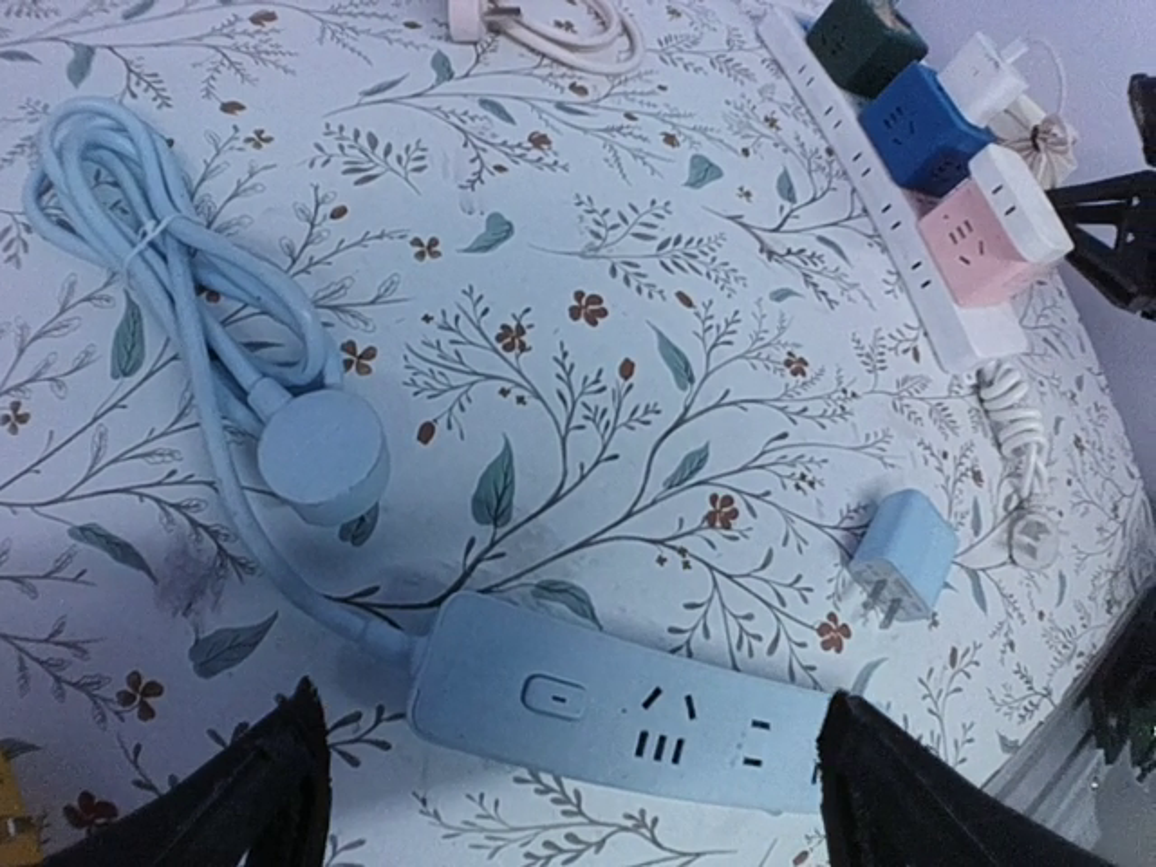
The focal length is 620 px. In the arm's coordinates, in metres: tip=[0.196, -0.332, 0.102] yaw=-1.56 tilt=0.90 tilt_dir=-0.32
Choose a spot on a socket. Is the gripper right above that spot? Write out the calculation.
Socket: at (524, 687)
Spot straight below the gripper: (482, 709)
Gap right in the image ≈ 0.011 m
Gap up in the image ≈ 0.006 m
Image right, in the arm's axes = (cos(yaw), sin(yaw)) = (cos(-1.56), sin(-1.56)) = (0.011, -1.000)
Image up, in the arm's axes = (-sin(yaw), cos(yaw)) = (1.000, 0.011)
Move = gap right × image right + gap up × image up = 0.011 × (0.011, -1.000) + 0.006 × (1.000, 0.011) = (0.006, -0.011) m
Target = tip + move = (0.196, -0.332) + (0.006, -0.011) = (0.202, -0.343) m
Distance to move = √(0.006² + (-0.011)²) = 0.013 m
Lined up (within 0.02 m)? 0.013 < 0.02, so yes
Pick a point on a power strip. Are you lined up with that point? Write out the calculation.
Power strip: at (969, 335)
Spot straight below the gripper: (482, 709)
Gap right in the image ≈ 0.262 m
Gap up in the image ≈ 0.171 m
Image right, in the arm's axes = (cos(yaw), sin(yaw)) = (cos(-1.56), sin(-1.56)) = (0.011, -1.000)
Image up, in the arm's axes = (-sin(yaw), cos(yaw)) = (1.000, 0.011)
Move = gap right × image right + gap up × image up = 0.262 × (0.011, -1.000) + 0.171 × (1.000, 0.011) = (0.174, -0.260) m
Target = tip + move = (0.196, -0.332) + (0.174, -0.260) = (0.370, -0.592) m
Distance to move = √(0.174² + (-0.260)²) = 0.313 m
Lined up (within 0.02 m)? 0.313 ≥ 0.02, so no
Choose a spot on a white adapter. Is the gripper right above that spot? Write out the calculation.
White adapter: at (981, 80)
Spot straight below the gripper: (482, 709)
Gap right in the image ≈ 0.240 m
Gap up in the image ≈ 0.293 m
Image right, in the arm's axes = (cos(yaw), sin(yaw)) = (cos(-1.56), sin(-1.56)) = (0.011, -1.000)
Image up, in the arm's axes = (-sin(yaw), cos(yaw)) = (1.000, 0.011)
Move = gap right × image right + gap up × image up = 0.240 × (0.011, -1.000) + 0.293 × (1.000, 0.011) = (0.296, -0.237) m
Target = tip + move = (0.196, -0.332) + (0.296, -0.237) = (0.492, -0.569) m
Distance to move = √(0.296² + (-0.237)²) = 0.379 m
Lined up (within 0.02 m)? 0.379 ≥ 0.02, so no
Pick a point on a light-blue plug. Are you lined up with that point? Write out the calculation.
Light-blue plug: at (905, 555)
Spot straight below the gripper: (482, 709)
Gap right in the image ≈ 0.172 m
Gap up in the image ≈ 0.047 m
Image right, in the arm's axes = (cos(yaw), sin(yaw)) = (cos(-1.56), sin(-1.56)) = (0.011, -1.000)
Image up, in the arm's axes = (-sin(yaw), cos(yaw)) = (1.000, 0.011)
Move = gap right × image right + gap up × image up = 0.172 × (0.011, -1.000) + 0.047 × (1.000, 0.011) = (0.049, -0.171) m
Target = tip + move = (0.196, -0.332) + (0.049, -0.171) = (0.245, -0.503) m
Distance to move = √(0.049² + (-0.171)²) = 0.178 m
Lined up (within 0.02 m)? 0.178 ≥ 0.02, so no
